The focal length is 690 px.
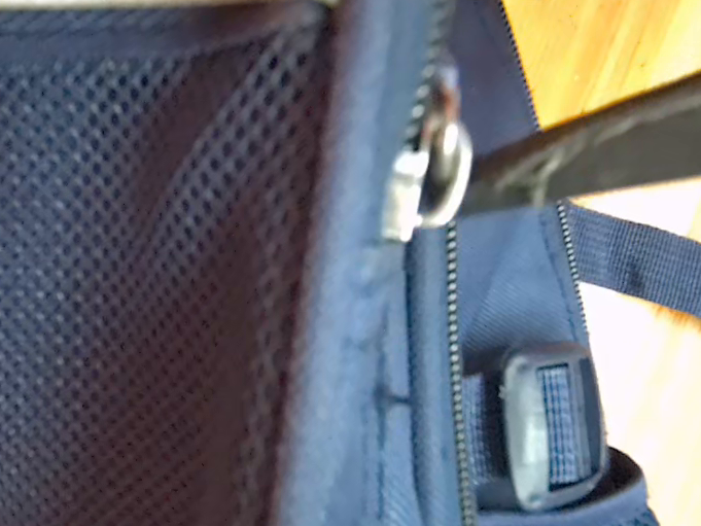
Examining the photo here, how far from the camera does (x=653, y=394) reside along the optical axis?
26.9cm

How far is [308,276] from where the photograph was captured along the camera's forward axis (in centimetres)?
6.8

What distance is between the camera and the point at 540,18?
0.882 ft

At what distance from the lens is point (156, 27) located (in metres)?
0.069

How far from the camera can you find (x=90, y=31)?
7.0cm
